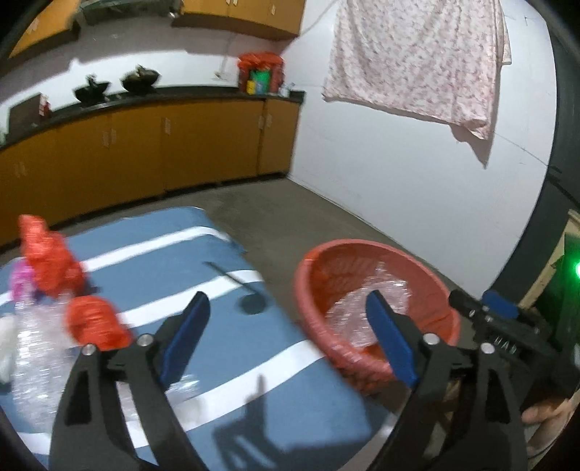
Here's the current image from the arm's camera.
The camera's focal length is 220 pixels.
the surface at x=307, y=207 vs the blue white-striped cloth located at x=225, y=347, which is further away the surface at x=307, y=207
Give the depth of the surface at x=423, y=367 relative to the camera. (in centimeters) 5.6 cm
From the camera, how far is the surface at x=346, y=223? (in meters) 1.533 m
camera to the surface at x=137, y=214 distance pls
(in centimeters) 124.3 cm
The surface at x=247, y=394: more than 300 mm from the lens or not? nope
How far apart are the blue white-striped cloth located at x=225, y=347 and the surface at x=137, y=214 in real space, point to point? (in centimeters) 144.2 cm
